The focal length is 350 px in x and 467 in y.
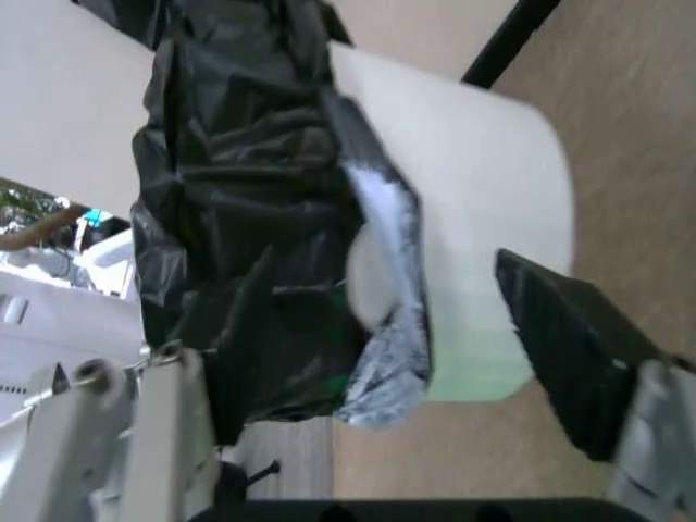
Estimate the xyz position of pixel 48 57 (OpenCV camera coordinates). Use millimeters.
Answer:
(-470, -248, 558)

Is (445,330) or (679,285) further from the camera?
(679,285)

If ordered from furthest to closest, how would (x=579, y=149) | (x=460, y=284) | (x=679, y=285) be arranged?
(x=579, y=149) > (x=679, y=285) > (x=460, y=284)

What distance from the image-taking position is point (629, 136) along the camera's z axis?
41.8cm

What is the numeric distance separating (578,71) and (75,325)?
4.925 ft

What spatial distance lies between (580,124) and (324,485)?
0.767 metres

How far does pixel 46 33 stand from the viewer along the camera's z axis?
53.5 centimetres

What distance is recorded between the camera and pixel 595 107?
1.513 feet

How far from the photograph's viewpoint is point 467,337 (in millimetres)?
223

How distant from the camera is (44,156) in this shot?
68.5 centimetres

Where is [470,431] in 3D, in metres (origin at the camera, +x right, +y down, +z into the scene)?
(0.193, 0.190, 0.533)

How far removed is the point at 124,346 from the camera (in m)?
1.298

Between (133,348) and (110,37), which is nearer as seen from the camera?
(110,37)

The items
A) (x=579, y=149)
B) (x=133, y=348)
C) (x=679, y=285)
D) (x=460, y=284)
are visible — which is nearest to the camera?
(x=460, y=284)

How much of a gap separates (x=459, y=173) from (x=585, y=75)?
0.405 m

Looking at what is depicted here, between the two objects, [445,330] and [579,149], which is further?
[579,149]

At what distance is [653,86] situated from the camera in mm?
406

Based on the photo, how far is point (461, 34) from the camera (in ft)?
1.861

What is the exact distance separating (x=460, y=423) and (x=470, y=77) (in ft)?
1.452

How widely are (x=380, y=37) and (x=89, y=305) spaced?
125.8 cm

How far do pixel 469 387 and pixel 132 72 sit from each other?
63.0cm

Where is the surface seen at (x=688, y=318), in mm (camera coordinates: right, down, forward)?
(339, 40, 341)

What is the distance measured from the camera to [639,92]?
0.417m
